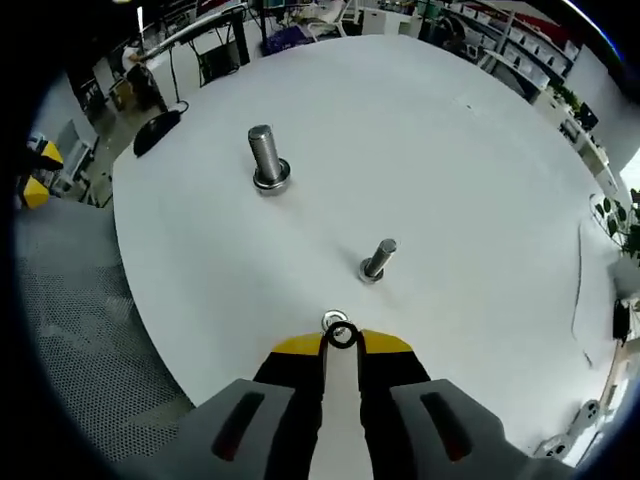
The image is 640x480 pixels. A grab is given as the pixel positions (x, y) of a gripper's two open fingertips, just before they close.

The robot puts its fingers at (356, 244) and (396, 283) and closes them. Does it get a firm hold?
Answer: Yes

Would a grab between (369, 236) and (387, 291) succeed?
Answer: Yes

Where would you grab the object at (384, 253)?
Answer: [[353, 236], [400, 291]]

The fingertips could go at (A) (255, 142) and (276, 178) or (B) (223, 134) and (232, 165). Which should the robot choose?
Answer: A

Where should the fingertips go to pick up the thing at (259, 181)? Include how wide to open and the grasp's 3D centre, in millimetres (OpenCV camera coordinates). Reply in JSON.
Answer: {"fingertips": [[238, 166], [297, 151]], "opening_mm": 52, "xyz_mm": [-56, -69, 164]}

